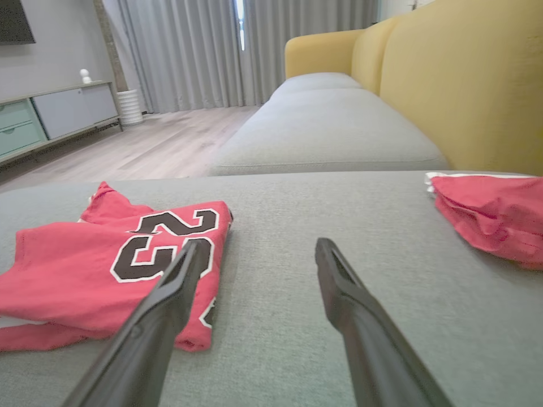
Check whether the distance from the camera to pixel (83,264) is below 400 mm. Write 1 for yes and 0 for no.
1
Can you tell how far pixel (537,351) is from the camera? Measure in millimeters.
The camera is 166 mm from pixel (537,351).
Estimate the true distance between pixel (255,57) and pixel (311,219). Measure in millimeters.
About 3602 mm, straight-line.
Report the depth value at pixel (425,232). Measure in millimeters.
Somewhere near 275 mm.
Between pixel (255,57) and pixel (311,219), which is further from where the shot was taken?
That would be pixel (255,57).
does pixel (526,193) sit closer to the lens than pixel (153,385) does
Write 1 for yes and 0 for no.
0
